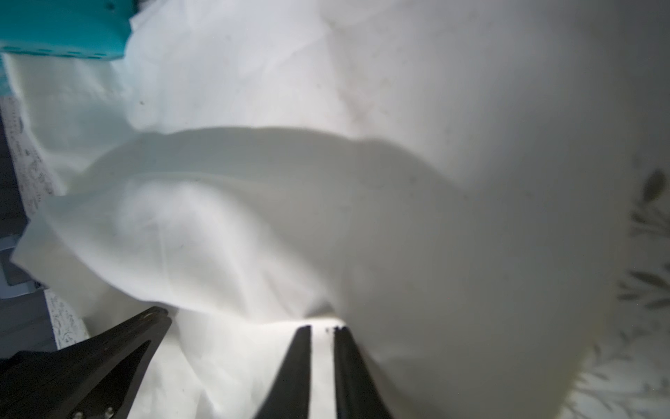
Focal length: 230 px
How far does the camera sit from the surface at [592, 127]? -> 6.5cm from the camera.
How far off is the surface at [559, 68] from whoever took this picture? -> Roughly 6.6cm from the viewpoint.
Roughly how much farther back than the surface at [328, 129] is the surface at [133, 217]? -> Estimated 3.4cm.
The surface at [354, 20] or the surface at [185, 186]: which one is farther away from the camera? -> The surface at [185, 186], it's more distant.
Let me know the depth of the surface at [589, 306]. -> Looks like 7.4cm.
